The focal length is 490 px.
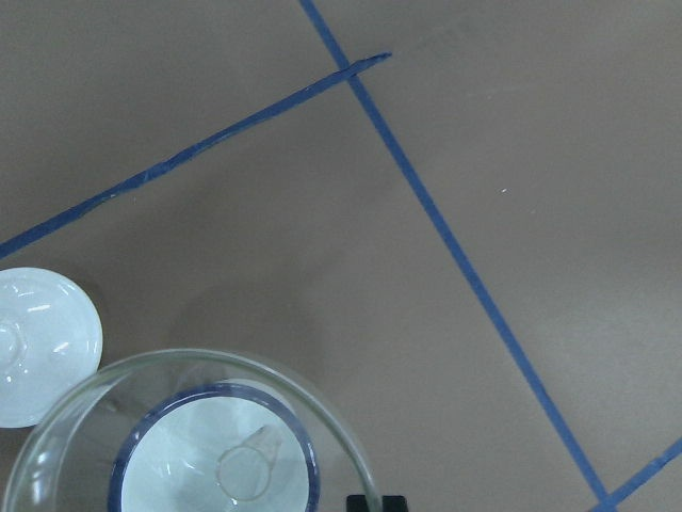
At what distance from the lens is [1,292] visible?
13.59 inches

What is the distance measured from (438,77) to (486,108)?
0.048 m

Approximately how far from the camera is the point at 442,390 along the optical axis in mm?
379

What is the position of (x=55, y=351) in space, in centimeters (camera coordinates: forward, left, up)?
(34.8, 20.1, -6.6)

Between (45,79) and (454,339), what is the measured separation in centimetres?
37.5

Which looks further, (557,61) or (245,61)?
(557,61)

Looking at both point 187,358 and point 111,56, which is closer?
point 187,358

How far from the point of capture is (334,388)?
1.216 ft

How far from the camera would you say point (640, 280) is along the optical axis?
0.409 meters

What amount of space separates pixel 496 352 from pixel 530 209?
0.120 metres

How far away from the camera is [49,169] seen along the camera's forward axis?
371mm

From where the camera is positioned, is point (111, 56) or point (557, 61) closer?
point (111, 56)

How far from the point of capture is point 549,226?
0.406 m

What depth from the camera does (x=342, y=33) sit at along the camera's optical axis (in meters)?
0.411

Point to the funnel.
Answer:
(64, 448)

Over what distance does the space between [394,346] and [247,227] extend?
145 mm

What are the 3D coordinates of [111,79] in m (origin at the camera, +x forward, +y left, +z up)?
(0.386, 0.179, 0.139)

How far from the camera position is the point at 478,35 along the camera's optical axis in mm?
424
